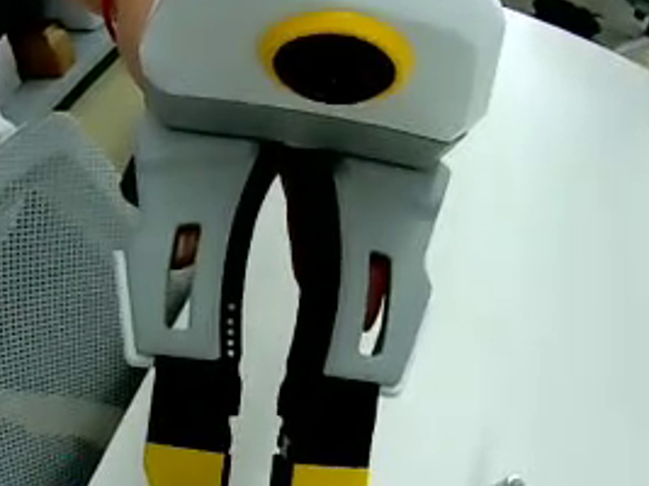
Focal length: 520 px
<question>From this vantage point, how far off is the point at x=509, y=40?</question>
<answer>0.595 m</answer>
<question>ok so the point at x=555, y=154 and the point at x=266, y=426, which one is further away from the camera in this shot</question>
<answer>the point at x=555, y=154</answer>
<question>Estimate the true distance between the point at x=249, y=13 and the point at x=266, y=426.</question>
<answer>0.262 m</answer>
<question>I'm wondering how far the point at x=584, y=348 is from the point at x=555, y=154.</question>
<answer>0.205 m</answer>
<question>distance from camera to the point at x=249, y=13?</question>
<answer>0.081 m</answer>
<question>Which is farther from the spot the photo was taken from, the point at x=584, y=348 or the point at x=470, y=210?</question>
<answer>the point at x=470, y=210</answer>
